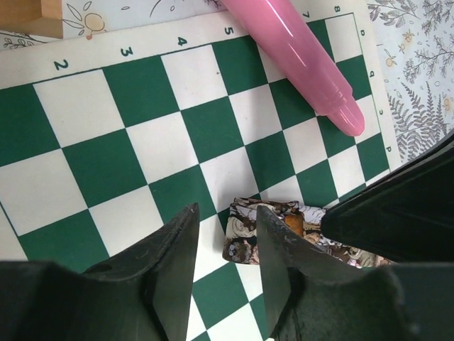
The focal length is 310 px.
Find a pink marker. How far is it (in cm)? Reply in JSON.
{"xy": [269, 18], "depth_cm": 19.5}
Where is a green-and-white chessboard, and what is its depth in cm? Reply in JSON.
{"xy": [112, 128], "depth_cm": 18.1}
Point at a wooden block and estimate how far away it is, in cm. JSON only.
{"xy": [30, 17], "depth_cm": 14.7}
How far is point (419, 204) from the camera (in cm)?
13.8
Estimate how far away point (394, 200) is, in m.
0.143
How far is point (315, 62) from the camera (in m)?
0.212
